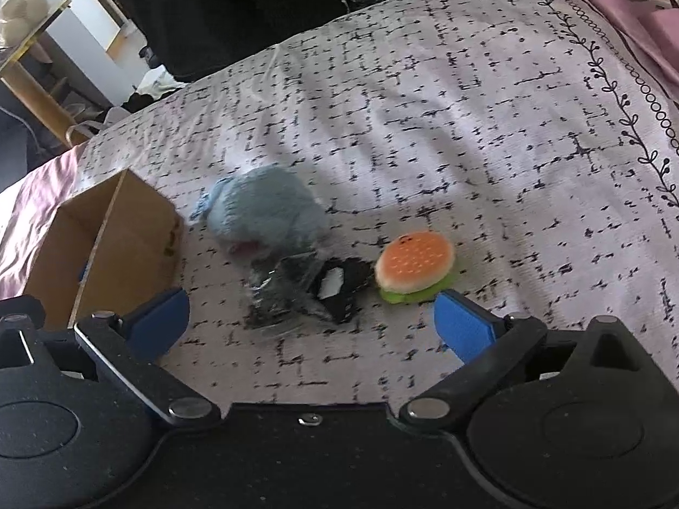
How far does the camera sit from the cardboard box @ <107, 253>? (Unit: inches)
13.0 inches

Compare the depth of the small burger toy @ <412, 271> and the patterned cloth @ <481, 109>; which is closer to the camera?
the small burger toy

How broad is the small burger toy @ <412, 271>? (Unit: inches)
2.2 inches

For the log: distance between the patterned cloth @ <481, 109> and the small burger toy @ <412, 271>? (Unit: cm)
19.0 centimeters

